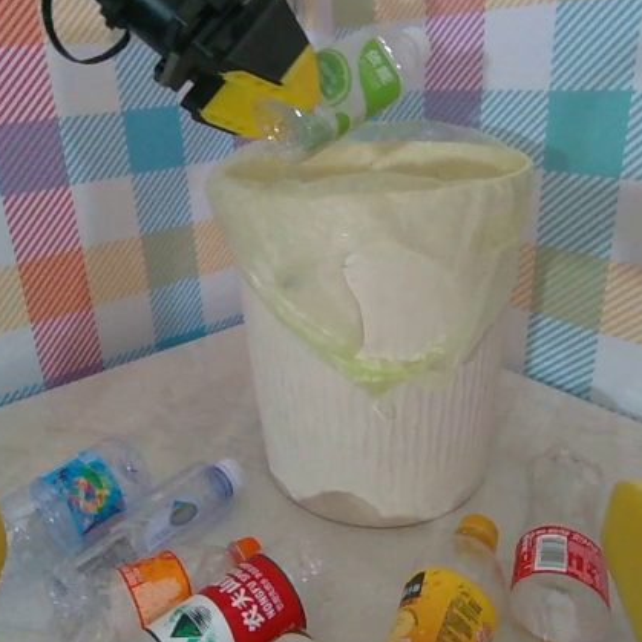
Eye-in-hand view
The vertical direction in the image that takes the gripper away from the green soda bottle is down.
In the image, the sideways direction away from the green soda bottle for the gripper is left.
Looking at the image, the bin at (391,379) is positioned relative to the green soda bottle in this vertical direction: down.
